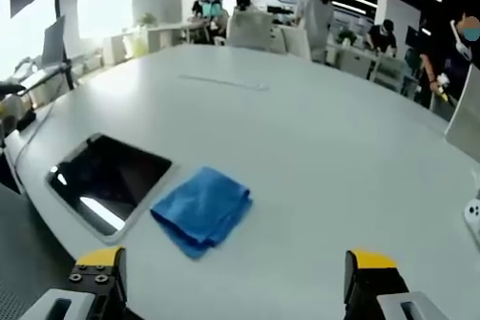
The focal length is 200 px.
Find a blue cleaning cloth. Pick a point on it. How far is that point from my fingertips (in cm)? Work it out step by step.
Where the fingertips would meet: pixel (244, 243), depth ≈ 12.8 cm
Blue cleaning cloth: pixel (199, 213), depth ≈ 23.0 cm
Ahead = object depth - fingertip depth = 23.0 - 12.8 = 10.2 cm
Right of the fingertips ≈ -4.3 cm
Down from the fingertips ≈ 0.6 cm
Total distance = sqrt(ahead^2 + right^2 + down^2) = sqrt(10.2^2 + (-4.3)^2 + 0.6^2) = 11.1 cm
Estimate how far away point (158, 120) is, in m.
0.41
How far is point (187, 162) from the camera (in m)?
0.32
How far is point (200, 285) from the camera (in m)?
0.18
